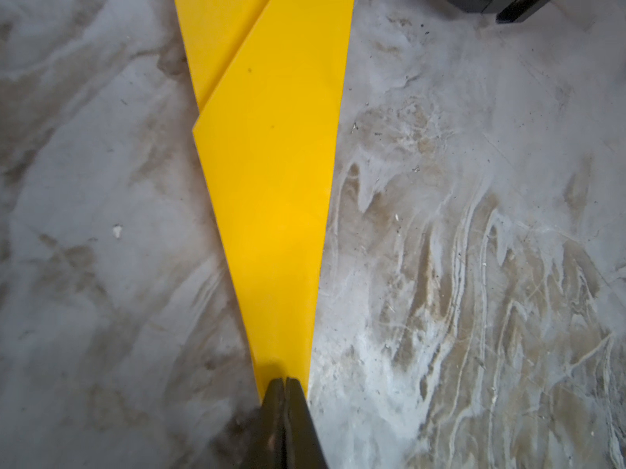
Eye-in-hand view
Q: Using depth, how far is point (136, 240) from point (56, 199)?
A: 1.0 in
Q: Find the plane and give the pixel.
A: (273, 183)
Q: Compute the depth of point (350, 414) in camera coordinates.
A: 4.2 in
